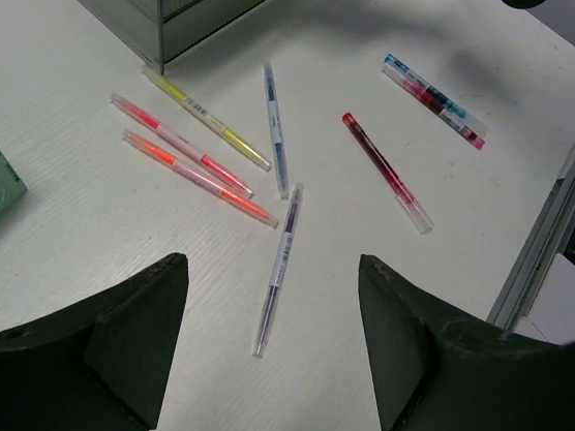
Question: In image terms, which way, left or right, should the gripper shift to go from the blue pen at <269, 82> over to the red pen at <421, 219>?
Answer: right

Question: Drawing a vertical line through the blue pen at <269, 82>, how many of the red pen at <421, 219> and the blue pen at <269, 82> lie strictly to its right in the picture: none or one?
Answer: one

